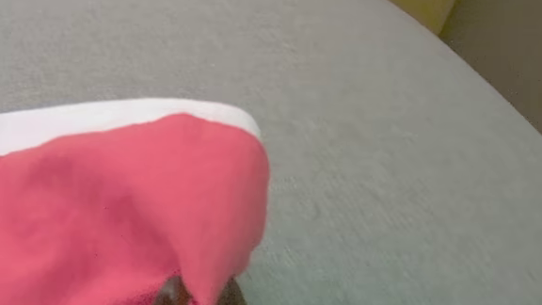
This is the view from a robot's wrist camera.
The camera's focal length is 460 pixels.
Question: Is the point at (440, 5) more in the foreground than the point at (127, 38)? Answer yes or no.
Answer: no

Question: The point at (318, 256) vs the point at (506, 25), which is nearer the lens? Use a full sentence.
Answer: Depth-wise, of the point at (318, 256) and the point at (506, 25), the nearer is the point at (318, 256).

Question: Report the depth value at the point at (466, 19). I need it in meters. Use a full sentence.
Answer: Seen from the camera, the point at (466, 19) lies at a depth of 0.639 m.

